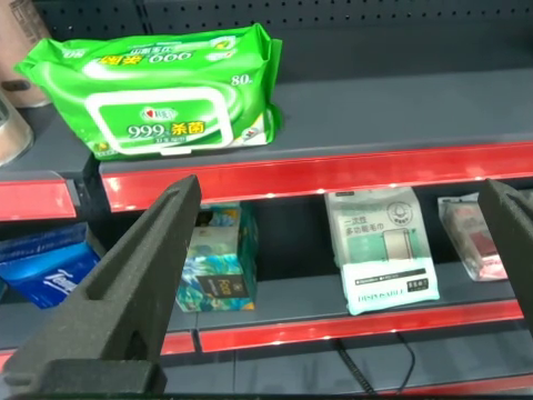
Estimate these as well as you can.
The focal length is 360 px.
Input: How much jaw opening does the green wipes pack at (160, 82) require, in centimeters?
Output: ~10.8 cm
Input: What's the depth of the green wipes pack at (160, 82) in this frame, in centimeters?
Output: ~30.1 cm
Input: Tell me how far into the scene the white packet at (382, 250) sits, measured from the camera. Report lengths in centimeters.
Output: ~68.6 cm
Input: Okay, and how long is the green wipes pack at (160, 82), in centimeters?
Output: ~19.1 cm
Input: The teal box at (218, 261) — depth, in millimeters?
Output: ~565 mm
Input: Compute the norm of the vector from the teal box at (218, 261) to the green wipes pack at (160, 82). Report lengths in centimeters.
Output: ~32.5 cm
